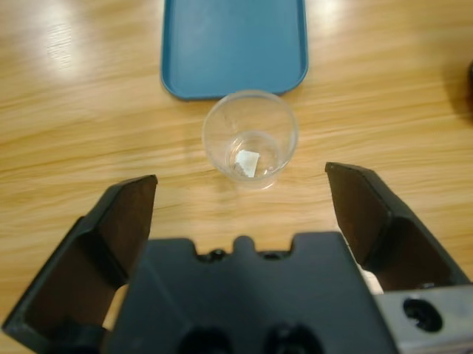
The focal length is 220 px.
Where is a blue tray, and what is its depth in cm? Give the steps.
Pixel: (225, 47)
Edge pixels: (162, 49), (307, 49)
Span in the image = 307 - 162 = 145 px
Physical span ≈ 17.5 cm
Depth = focal length * physical span / span in the image = 220 * 17.5 / 145 = 26.6 cm
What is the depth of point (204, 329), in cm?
4.5
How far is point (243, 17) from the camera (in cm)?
27.0
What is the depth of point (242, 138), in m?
0.252
